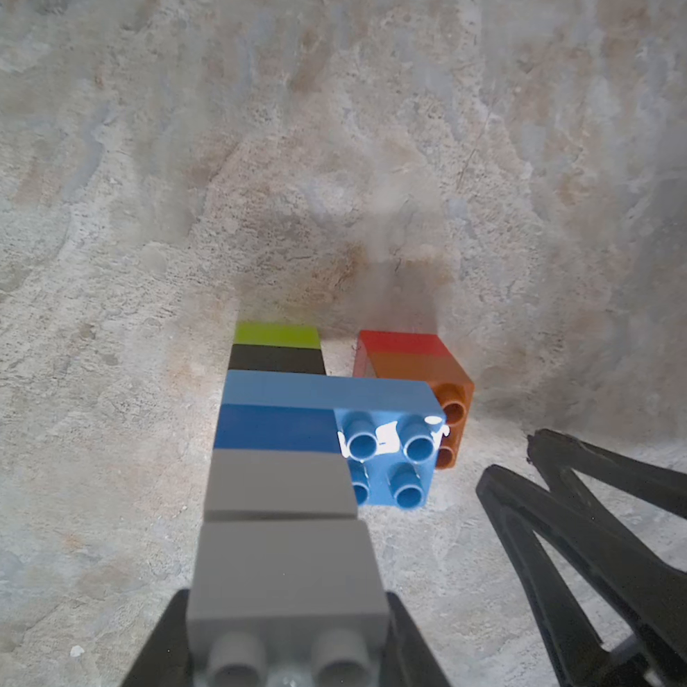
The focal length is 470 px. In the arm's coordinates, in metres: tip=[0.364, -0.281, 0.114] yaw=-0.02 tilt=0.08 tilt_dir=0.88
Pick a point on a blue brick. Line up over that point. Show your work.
Blue brick: pixel (266, 436)
Where the gripper would land: (279, 379)
Offset right in the image ≈ -0.005 m
Offset up in the image ≈ 0.023 m (measured parallel to the ground, though from here the point appears below the landing spot)
Image right, in the arm's axes = (cos(yaw), sin(yaw)) = (cos(-0.02), sin(-0.02)) = (1.000, -0.020)
Image up, in the arm's axes = (-sin(yaw), cos(yaw)) = (0.020, 1.000)
Move = offset right × image right + offset up × image up = -0.005 × (1.000, -0.020) + 0.023 × (0.020, 1.000) = (-0.005, 0.023) m
New position = tip + move = (0.364, -0.281) + (-0.005, 0.023) = (0.359, -0.258) m
Length of the move = √((-0.005)² + 0.023²) = 0.024 m
Lined up before moving (within 0.02 m)? 0.024 ≥ 0.02, so no
